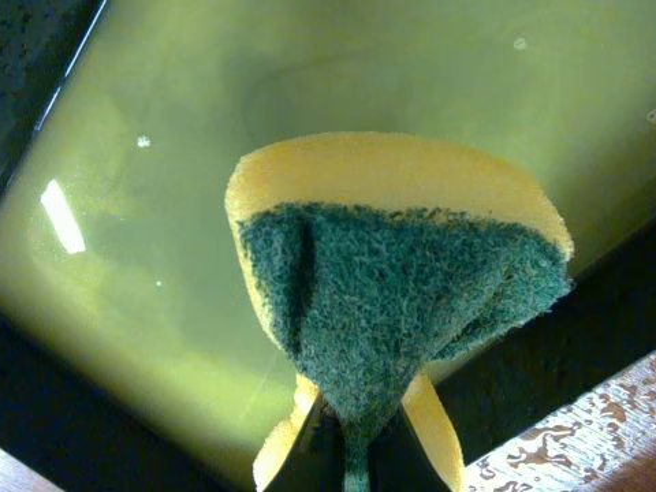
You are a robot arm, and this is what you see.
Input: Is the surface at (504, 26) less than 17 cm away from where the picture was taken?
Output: yes
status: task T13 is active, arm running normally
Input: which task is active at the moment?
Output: the active task is T13.
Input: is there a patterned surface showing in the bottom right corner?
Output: yes, a brown and white patterned surface shows there.
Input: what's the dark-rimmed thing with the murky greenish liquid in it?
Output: it looks like a black tray or tub of liquid.
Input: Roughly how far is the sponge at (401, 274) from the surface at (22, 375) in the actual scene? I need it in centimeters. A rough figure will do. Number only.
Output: 20
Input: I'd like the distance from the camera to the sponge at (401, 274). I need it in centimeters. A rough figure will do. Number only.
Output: 6
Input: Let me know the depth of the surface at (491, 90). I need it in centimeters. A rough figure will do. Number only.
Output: 13
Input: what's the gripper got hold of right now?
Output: it's holding a yellow and green sponge.
